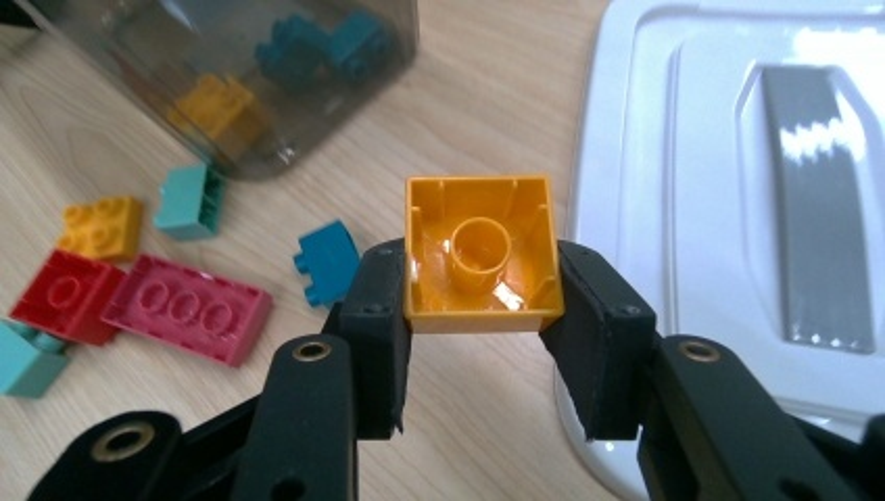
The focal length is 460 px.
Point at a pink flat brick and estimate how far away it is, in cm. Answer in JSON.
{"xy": [184, 312], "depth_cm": 18.7}
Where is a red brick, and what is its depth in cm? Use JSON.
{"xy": [57, 299], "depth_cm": 18.4}
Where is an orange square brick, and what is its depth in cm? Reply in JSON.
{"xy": [481, 251], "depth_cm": 10.7}
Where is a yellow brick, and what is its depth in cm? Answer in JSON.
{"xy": [101, 228], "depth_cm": 20.3}
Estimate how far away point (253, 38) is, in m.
0.155
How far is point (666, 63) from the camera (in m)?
0.211
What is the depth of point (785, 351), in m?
0.150
